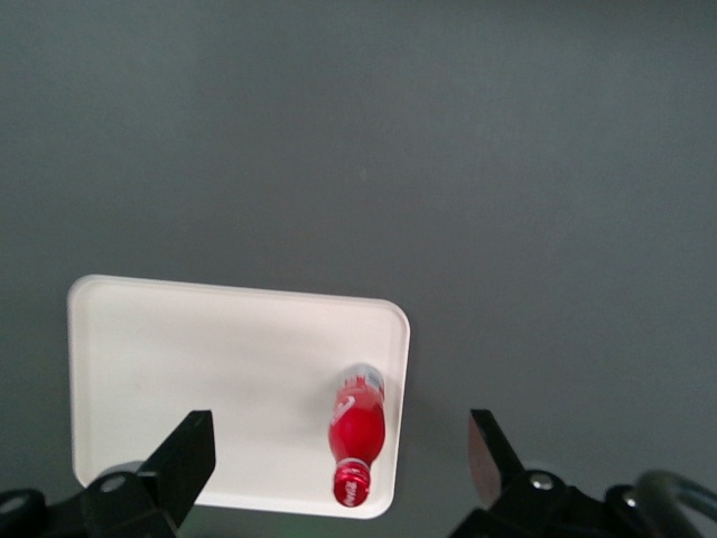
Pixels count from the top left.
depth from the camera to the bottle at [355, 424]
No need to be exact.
0.38 m.

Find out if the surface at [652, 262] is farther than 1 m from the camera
No.

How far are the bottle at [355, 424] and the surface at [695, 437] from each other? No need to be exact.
0.42 m.

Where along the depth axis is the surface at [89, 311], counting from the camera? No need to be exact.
0.48 m.

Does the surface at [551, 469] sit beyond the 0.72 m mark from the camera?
No.

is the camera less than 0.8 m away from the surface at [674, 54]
Yes.

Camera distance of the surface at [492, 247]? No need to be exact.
0.47 m.

